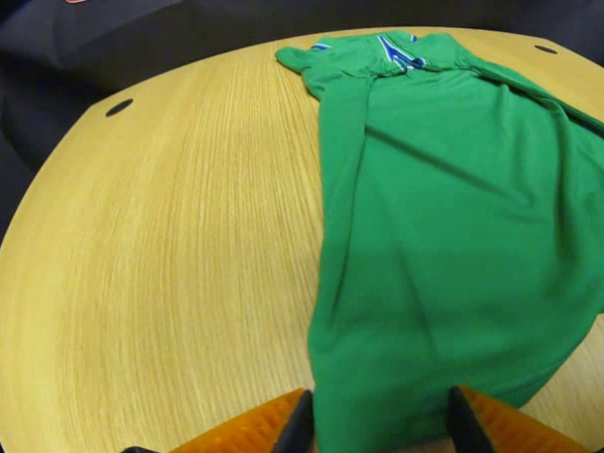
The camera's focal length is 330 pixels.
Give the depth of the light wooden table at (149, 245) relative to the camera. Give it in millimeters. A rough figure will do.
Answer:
217
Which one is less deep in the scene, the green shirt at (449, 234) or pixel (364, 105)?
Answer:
green shirt at (449, 234)
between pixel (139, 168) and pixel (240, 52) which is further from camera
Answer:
pixel (240, 52)
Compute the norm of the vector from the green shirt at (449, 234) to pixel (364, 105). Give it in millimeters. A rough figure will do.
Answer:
164
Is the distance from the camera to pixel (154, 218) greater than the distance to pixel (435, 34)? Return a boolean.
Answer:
false
